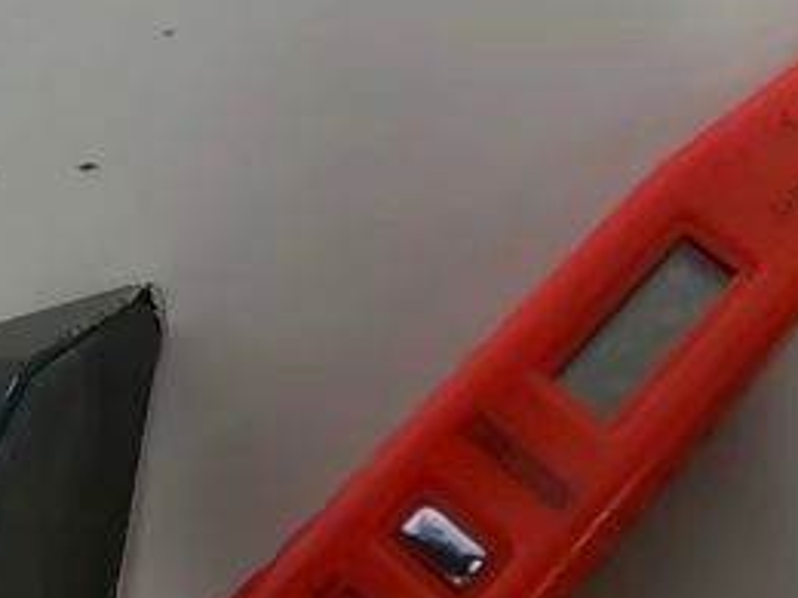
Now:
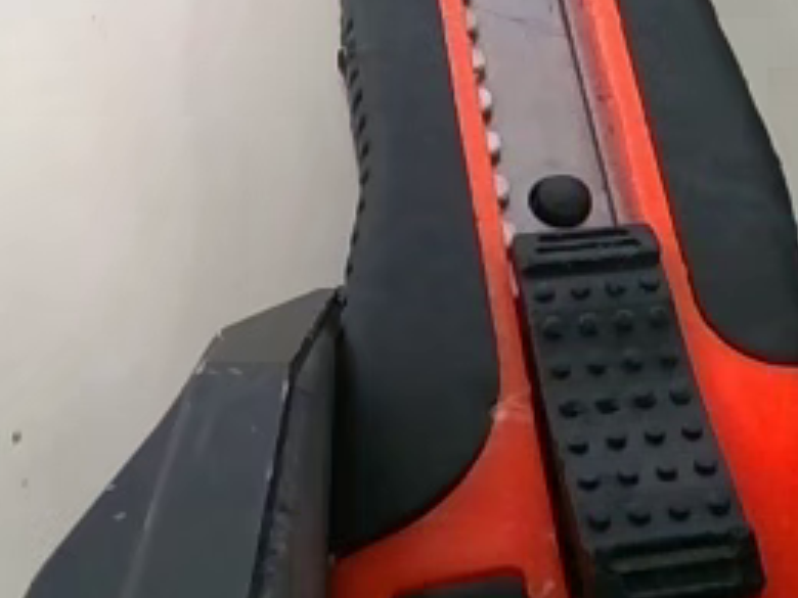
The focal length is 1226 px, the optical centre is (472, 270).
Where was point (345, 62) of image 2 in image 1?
moved
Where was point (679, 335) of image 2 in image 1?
moved
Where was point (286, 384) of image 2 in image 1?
on the gripper
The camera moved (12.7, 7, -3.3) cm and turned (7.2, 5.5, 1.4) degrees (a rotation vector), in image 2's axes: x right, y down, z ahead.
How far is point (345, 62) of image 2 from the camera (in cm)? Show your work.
In image 1: it moved, so can't triangulate
Depth by eye: about 10.5 cm
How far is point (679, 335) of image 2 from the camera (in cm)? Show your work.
In image 1: it moved, so can't triangulate
Depth by eye: about 8.6 cm
